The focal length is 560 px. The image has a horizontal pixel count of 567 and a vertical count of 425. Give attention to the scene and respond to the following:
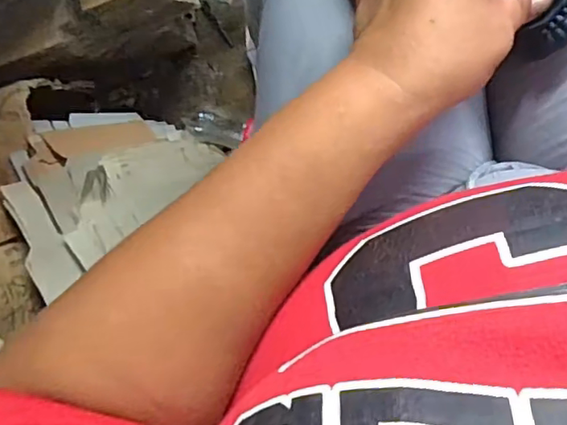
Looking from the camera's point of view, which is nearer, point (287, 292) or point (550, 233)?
point (550, 233)

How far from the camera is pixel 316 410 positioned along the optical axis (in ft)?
0.49

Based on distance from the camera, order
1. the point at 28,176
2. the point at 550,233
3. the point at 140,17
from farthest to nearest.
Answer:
the point at 140,17 → the point at 28,176 → the point at 550,233

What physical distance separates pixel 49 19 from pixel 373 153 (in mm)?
466

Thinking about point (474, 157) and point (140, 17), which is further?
point (140, 17)

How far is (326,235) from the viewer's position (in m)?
0.26

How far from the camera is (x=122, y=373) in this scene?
225 millimetres

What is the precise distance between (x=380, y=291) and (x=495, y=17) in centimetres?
13.5

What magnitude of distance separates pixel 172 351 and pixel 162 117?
63.1 cm

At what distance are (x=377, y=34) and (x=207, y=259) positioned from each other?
124 millimetres

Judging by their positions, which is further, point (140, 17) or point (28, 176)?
point (140, 17)

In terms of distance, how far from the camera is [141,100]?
0.80m

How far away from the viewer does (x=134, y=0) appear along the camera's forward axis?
0.62 metres

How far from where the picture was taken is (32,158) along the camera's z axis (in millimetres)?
588

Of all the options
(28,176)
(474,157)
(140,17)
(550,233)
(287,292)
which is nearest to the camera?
(550,233)

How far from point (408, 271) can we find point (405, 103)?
0.242 feet

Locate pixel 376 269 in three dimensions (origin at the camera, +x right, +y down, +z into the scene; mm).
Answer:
(38, 22, 221)

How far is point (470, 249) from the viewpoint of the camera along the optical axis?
0.658 ft

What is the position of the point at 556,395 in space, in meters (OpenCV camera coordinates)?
(0.068, 0.046, 0.132)

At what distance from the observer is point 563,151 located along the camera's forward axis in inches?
11.54

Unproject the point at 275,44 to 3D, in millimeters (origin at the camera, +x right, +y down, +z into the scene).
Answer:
(-3, -100, 330)

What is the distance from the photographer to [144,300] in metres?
0.23

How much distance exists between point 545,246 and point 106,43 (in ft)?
1.86
